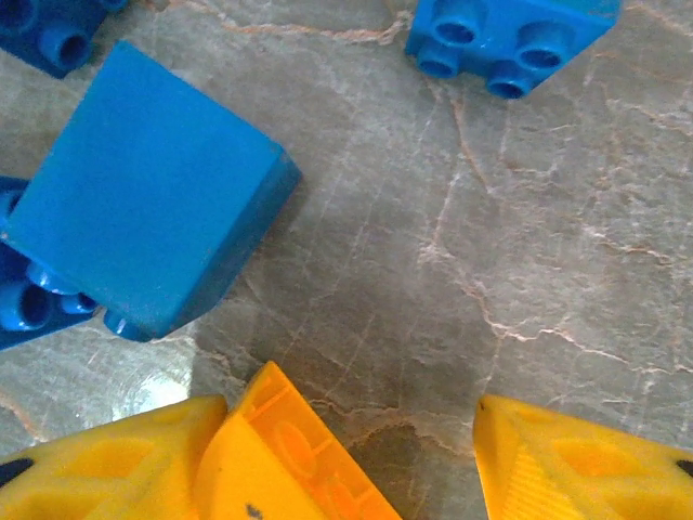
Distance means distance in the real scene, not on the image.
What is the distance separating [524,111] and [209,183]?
7.4 cm

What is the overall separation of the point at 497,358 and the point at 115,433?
0.08m

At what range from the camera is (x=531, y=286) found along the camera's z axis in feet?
0.33

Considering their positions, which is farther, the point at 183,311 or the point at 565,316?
the point at 565,316

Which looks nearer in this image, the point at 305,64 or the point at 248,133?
the point at 248,133

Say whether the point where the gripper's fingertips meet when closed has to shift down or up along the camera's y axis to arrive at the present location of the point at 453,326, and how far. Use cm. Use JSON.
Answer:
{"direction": "up", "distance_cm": 1.8}

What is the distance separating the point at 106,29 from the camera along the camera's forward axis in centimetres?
9.8

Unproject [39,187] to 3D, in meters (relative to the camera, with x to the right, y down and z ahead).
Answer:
(-0.051, -0.011, 0.069)

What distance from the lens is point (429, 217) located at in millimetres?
100

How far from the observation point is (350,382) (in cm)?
10.2

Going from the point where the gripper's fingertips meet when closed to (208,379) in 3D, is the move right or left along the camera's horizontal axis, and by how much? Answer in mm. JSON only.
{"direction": "left", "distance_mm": 35}

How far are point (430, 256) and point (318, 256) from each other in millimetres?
27

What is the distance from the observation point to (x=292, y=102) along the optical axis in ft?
0.33

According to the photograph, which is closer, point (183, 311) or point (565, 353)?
point (183, 311)

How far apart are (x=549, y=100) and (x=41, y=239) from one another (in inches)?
4.25

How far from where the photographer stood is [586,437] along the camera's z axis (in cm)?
7.1

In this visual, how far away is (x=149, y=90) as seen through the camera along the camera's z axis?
0.222 feet

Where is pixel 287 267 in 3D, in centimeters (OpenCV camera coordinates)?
(-1.5, 0.3, 10.1)

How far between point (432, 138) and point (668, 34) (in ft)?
0.20

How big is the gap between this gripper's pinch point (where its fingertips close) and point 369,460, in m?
0.02

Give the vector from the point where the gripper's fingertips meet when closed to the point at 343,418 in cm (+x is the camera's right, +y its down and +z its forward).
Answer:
(-0.2, 0.4, 0.9)

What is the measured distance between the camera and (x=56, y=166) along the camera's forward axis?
0.07 m

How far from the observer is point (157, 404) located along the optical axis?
102 mm

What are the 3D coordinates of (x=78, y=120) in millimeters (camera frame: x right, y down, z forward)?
(-44, -22, 68)

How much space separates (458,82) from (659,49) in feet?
0.16
